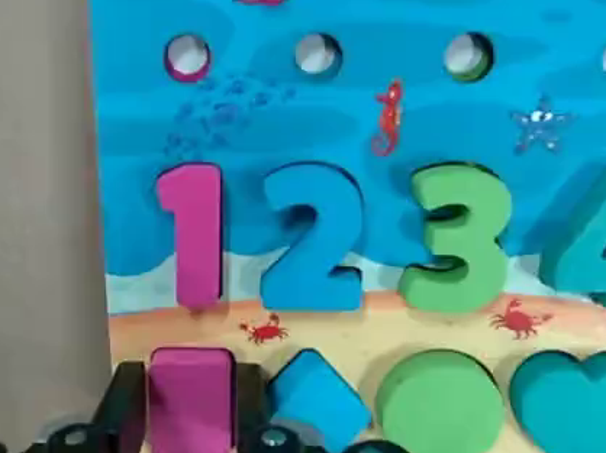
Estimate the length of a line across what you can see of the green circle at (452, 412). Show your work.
Actual span ~ 3.5 cm
Edge pixels: (388, 372), (495, 439)
Span in the image = sqrt((495 - 388)**2 + (439 - 372)**2) = 126 px
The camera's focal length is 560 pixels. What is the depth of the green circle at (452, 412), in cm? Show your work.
Distance from the camera = focal length * actual span / span in the image = 560 * 3.5 / 126 = 15.6 cm
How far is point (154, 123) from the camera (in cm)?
14.6
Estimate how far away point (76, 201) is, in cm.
15.9
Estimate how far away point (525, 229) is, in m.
0.147
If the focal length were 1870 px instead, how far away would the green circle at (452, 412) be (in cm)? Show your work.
Distance from the camera = focal length * actual span / span in the image = 1870 * 3.5 / 126 = 51.9 cm
